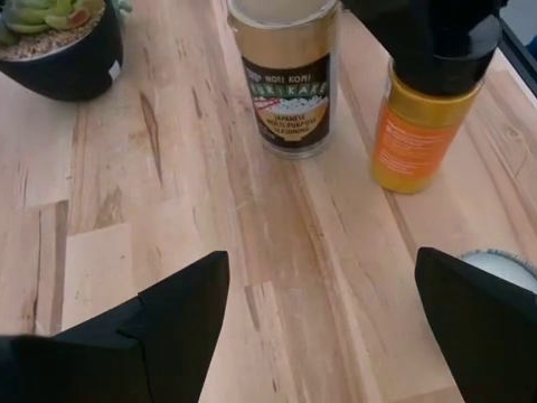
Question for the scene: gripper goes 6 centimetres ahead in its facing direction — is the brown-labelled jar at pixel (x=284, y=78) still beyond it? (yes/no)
yes
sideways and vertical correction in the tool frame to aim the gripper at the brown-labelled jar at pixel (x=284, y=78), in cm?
left 1.5 centimetres, then up 5.3 centimetres
